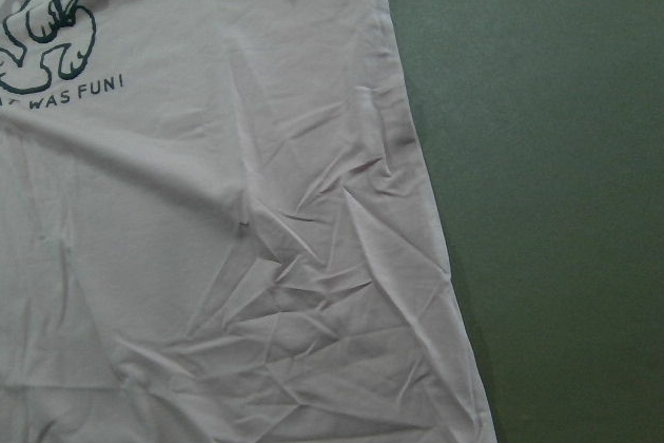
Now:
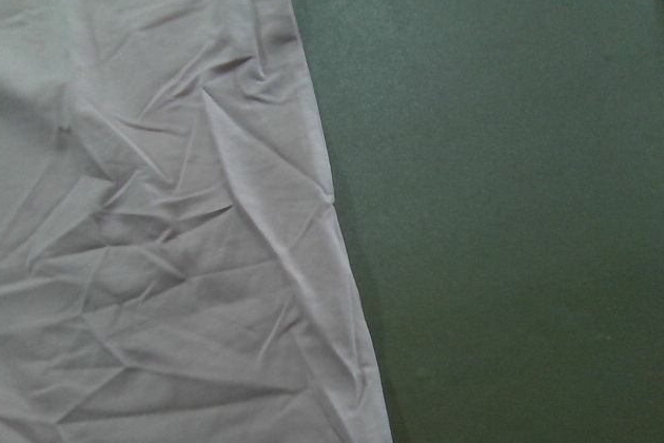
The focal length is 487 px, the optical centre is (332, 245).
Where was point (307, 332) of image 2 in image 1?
[434, 384]
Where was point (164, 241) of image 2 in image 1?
[321, 309]
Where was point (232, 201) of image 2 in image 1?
[371, 279]
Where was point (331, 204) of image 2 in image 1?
[449, 281]
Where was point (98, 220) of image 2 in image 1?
[272, 293]
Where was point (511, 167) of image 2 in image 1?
[600, 247]
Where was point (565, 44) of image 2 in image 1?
[649, 135]
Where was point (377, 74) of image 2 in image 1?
[483, 168]
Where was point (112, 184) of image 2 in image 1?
[280, 264]
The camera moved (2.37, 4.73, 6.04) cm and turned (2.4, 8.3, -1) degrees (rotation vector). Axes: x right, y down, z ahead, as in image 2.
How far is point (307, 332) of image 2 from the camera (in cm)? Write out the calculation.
Same point in image 1: (434, 384)
Lens distortion: small
Without the rotation = (434, 384) rotated by (-2.4, -8.3, 1) degrees = (360, 405)
Parallax in y = 405 - 332 = 73 px
Pixels from centre = 405 - 245 = 160 px
Depth = (focal length * move down - pixels from centre * move ahead) / parallax = (487 * 4.73 - 160 * 6.04) / 73 = (2303.51 - 966.4) / 73 = 1337.11 / 73 = 18.3 cm
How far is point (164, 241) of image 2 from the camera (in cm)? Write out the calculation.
Same point in image 1: (321, 309)
Lens distortion: small
Without the rotation = (321, 309) rotated by (-2.4, -8.3, 1) degrees = (248, 330)
Parallax in y = 330 - 241 = 89 px
Pixels from centre = 330 - 245 = 85 px
Depth = (focal length * move down - pixels from centre * move ahead) / parallax = (487 * 4.73 - 85 * 6.04) / 89 = (2303.51 - 513.4) / 89 = 1790.11 / 89 = 20.1 cm
